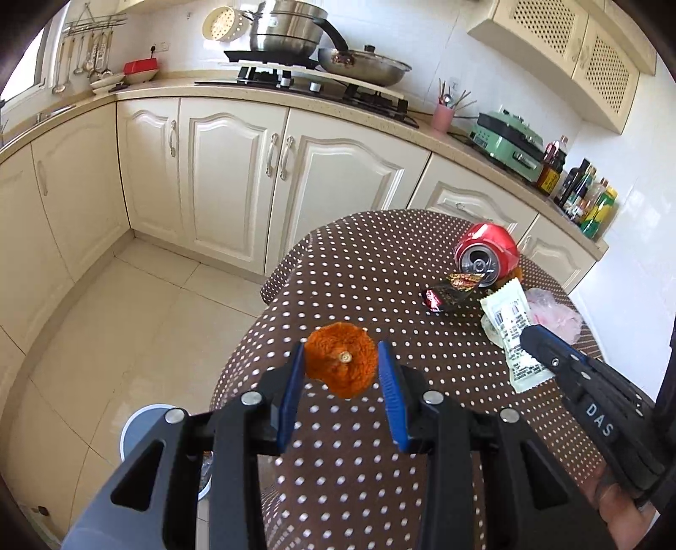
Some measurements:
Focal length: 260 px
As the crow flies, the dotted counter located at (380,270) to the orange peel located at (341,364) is 155mm.
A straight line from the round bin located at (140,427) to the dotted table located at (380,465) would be 599mm long.
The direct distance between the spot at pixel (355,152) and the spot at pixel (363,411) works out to 645mm.
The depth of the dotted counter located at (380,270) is 259mm.
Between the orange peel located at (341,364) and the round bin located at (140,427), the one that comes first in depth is the orange peel.
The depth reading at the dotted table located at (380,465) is 131mm.
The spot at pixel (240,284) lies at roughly 1060mm from the camera.
